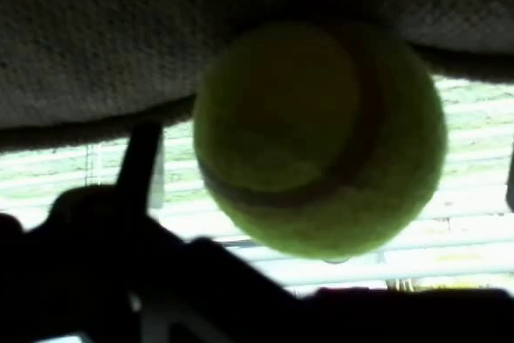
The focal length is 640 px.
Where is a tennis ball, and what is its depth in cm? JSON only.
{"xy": [319, 124], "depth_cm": 13.6}
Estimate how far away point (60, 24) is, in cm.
15.8
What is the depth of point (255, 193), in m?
0.143
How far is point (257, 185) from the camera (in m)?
0.142
